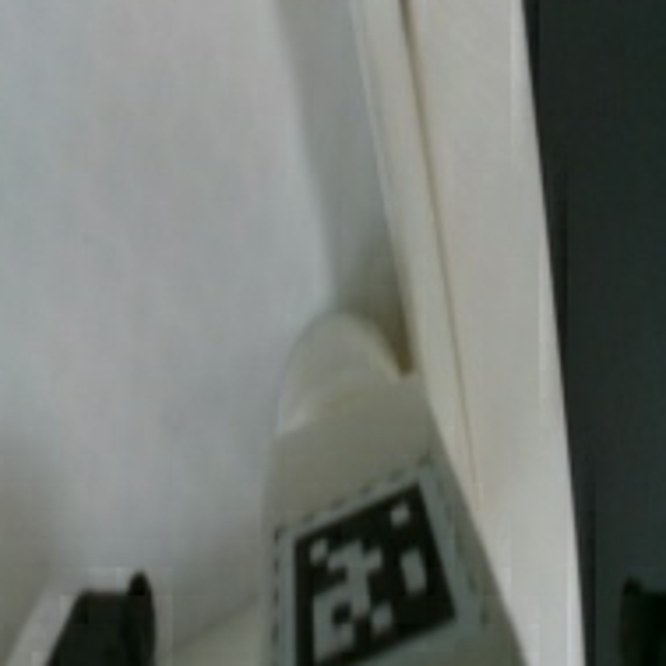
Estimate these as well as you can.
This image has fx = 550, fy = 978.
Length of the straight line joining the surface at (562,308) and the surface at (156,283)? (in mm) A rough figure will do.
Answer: Around 102 mm.
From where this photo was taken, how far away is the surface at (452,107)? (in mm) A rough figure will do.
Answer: Around 107 mm.
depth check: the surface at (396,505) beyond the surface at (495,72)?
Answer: No.
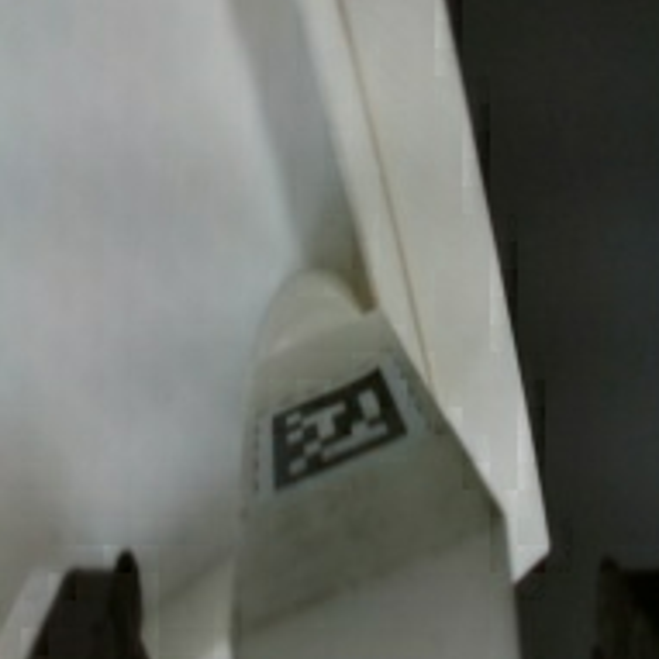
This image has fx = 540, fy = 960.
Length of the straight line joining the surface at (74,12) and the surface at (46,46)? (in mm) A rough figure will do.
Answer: Around 8 mm.
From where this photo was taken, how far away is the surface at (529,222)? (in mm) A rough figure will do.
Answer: Around 159 mm.
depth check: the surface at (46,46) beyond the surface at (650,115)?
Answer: No.
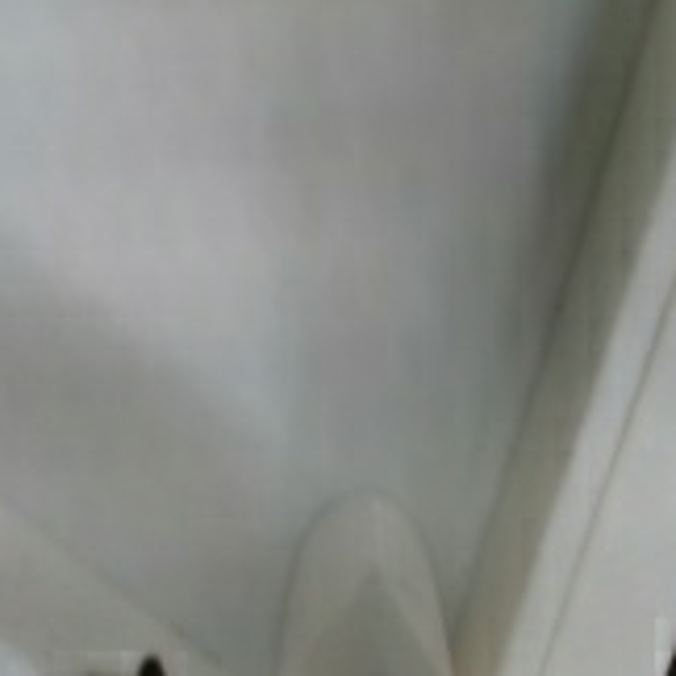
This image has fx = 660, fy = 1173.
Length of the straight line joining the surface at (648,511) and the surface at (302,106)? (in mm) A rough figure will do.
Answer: Around 78 mm.
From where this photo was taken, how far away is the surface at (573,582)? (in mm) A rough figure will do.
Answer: Around 114 mm.
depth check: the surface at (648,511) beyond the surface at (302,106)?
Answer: No.
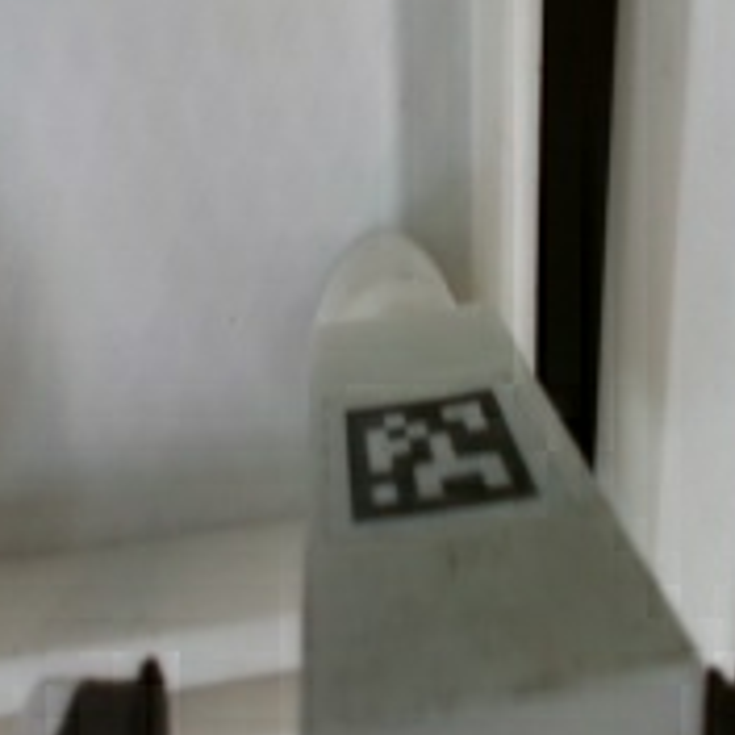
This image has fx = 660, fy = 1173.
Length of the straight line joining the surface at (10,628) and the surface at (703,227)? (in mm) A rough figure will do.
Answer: Around 144 mm.
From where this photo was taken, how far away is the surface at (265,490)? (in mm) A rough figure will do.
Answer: Around 154 mm.
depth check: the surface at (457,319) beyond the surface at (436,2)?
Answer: No.
